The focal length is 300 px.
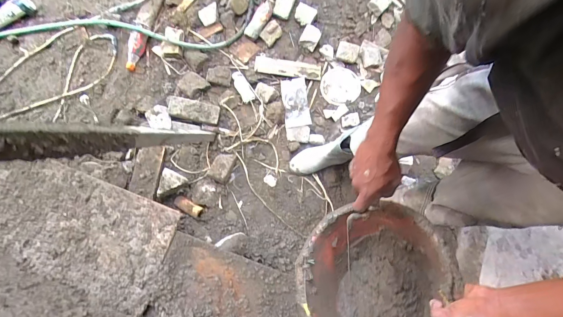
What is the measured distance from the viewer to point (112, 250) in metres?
1.063

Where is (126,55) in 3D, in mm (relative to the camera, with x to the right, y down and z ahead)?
(-719, -480, 1383)

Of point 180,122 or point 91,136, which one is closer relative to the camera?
point 91,136

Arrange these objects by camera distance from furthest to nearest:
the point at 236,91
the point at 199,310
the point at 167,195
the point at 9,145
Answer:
the point at 236,91 → the point at 167,195 → the point at 199,310 → the point at 9,145

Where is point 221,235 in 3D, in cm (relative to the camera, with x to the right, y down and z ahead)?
(-23.6, 30.6, 118.0)

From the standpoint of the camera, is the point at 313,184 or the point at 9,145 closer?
the point at 9,145

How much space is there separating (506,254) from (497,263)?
49 mm

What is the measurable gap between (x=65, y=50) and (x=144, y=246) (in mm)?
1065

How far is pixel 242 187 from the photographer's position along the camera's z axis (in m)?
1.265

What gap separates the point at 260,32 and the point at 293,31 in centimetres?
16.1

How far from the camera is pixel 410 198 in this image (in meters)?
0.988

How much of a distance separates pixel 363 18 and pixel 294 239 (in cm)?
108.2

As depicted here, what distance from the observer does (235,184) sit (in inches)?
49.72

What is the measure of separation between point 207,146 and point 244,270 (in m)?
0.529

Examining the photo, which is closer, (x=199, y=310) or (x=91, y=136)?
(x=91, y=136)

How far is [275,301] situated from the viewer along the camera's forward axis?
3.601ft

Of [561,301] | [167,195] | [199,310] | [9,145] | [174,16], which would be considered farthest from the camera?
[174,16]

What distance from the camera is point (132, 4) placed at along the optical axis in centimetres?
153.8

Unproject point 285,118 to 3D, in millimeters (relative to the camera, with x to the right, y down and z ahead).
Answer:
(16, -176, 1306)

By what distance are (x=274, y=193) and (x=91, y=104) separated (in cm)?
90.8

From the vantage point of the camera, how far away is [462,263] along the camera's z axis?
43.11 inches

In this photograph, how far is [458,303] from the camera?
0.421m

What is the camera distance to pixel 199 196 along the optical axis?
121.4 cm
